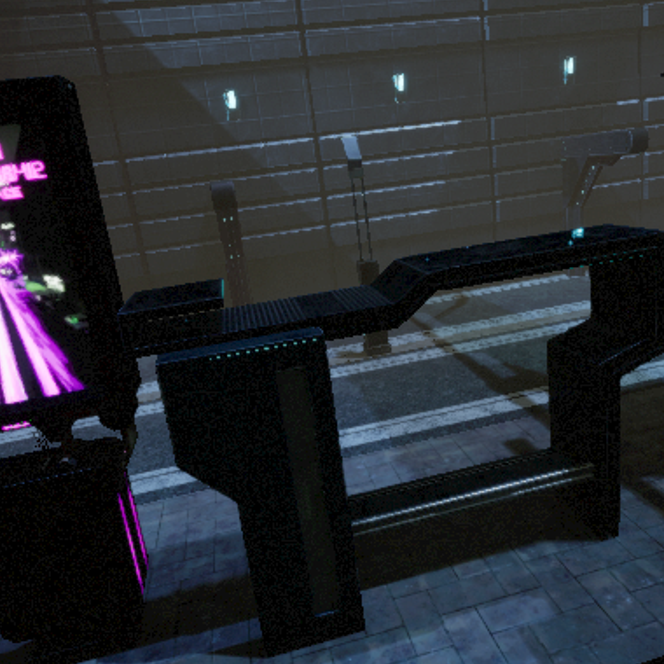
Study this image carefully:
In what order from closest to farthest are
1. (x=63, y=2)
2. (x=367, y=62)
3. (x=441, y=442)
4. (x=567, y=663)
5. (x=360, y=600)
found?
(x=567, y=663) → (x=360, y=600) → (x=441, y=442) → (x=63, y=2) → (x=367, y=62)

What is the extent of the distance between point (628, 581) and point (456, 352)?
320 inches

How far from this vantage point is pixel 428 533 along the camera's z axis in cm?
771

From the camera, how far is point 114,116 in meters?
16.8

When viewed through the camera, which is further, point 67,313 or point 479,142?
point 479,142

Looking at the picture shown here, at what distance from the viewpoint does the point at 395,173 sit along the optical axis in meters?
18.3

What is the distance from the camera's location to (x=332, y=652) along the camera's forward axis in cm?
614

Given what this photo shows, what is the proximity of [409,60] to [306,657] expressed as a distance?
1711 cm

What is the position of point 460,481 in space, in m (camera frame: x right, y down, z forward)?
(1.68, 1.91, 7.32)

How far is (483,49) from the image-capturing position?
18083 mm

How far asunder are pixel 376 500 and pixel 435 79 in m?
15.3

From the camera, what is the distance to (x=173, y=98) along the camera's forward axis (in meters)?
16.7

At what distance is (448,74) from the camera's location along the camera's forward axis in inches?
708

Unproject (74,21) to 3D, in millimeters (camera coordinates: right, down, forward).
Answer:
(-7272, -8814, 15573)

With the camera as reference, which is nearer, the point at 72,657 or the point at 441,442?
the point at 72,657

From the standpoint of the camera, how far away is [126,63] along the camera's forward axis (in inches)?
633

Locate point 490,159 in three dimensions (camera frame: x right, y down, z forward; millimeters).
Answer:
(5509, -6014, 18883)

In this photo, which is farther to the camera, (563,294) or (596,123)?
(596,123)

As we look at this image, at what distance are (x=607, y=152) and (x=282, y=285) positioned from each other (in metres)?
11.2

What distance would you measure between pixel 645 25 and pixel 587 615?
20378 millimetres

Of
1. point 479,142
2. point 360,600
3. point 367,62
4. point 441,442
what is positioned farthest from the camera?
point 479,142

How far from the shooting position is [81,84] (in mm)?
16211

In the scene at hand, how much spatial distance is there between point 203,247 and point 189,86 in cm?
489
